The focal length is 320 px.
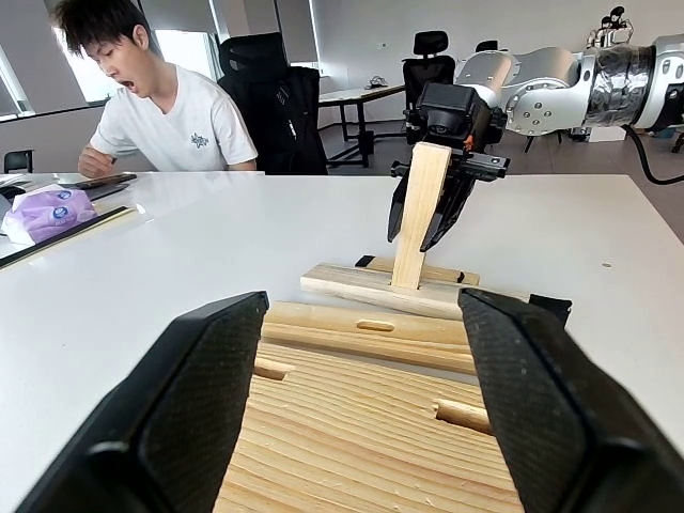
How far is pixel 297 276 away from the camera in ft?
1.237

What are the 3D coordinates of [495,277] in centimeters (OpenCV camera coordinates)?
(14.5, 0.0, 33.1)

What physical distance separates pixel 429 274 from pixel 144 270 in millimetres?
364

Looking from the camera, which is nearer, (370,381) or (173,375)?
(173,375)

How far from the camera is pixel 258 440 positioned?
0.180 meters

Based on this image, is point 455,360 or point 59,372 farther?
point 59,372

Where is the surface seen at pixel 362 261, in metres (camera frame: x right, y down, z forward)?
(0.011, -0.018, 0.368)

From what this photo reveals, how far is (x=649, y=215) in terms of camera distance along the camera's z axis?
1.313 ft

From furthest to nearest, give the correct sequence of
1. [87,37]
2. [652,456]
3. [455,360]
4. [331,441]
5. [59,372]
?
[87,37], [59,372], [455,360], [331,441], [652,456]

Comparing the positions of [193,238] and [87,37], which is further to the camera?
[87,37]

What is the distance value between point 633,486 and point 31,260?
2.330 feet

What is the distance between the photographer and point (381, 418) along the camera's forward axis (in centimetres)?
18.3

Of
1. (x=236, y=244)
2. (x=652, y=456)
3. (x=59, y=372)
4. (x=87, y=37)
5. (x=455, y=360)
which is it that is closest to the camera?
(x=652, y=456)

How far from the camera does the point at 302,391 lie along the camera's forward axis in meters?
0.204

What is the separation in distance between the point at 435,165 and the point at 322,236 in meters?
0.242

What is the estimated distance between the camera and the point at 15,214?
0.546m

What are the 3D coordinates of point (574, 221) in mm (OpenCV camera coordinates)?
(278, -69, 408)

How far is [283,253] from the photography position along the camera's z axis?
0.429 m

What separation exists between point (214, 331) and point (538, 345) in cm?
6.5

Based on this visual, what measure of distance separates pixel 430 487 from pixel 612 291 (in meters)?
0.256

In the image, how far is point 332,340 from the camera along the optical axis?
252 millimetres

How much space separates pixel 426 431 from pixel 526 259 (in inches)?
9.99

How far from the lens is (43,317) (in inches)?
14.03
